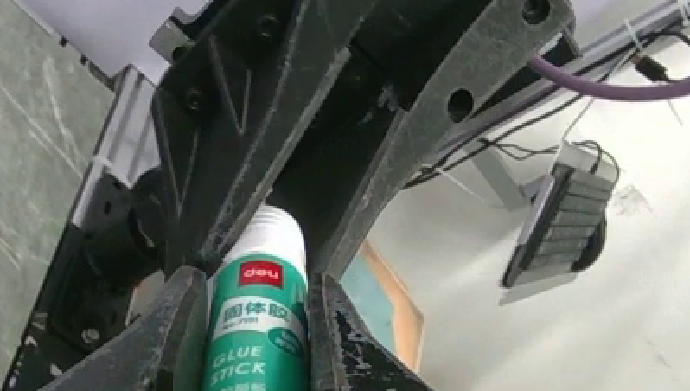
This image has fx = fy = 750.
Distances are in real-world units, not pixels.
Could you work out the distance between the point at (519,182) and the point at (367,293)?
~0.265 m
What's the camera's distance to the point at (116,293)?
~0.667 m
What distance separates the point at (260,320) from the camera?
~0.118 m
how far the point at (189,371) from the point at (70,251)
~0.610 m
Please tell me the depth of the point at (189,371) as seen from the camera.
~0.091 m
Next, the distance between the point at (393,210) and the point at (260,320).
~1.159 m
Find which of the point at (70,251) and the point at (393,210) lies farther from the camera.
The point at (393,210)
